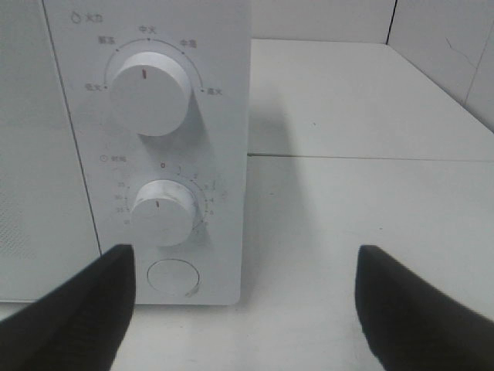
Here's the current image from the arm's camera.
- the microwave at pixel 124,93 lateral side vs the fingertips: left
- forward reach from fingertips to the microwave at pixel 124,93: 8.3 cm
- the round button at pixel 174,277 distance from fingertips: 16.4 cm
